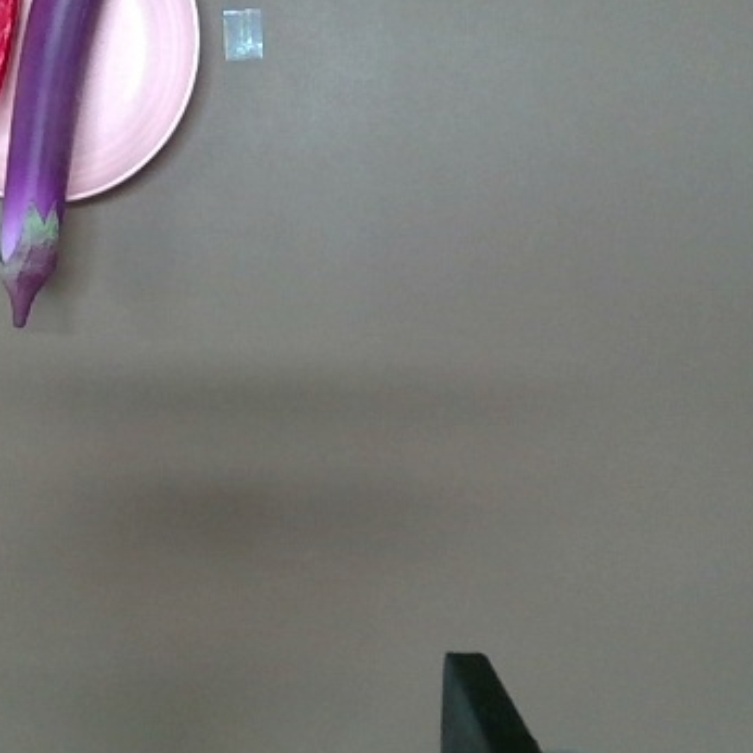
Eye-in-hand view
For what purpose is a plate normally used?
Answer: Holding or serving food.
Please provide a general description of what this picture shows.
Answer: The picture shows a mostly bare grey-brown surface with a purple eggplant lying across a pink plate in the upper left corner, part of a red object beside it, a small clear shiny square nearby, and a dark gripper part at the bottom edge.
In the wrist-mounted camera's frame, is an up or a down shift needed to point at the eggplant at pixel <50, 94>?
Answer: Up from the camera's view.
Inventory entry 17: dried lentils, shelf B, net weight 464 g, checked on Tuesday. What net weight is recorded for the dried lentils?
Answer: 464 g
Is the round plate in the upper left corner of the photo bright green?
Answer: No, the plate is pink.
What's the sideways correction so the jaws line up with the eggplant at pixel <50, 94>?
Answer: 4.3 in left.
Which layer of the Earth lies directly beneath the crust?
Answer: The mantle.
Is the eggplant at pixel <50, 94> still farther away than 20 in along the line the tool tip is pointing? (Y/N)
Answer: N
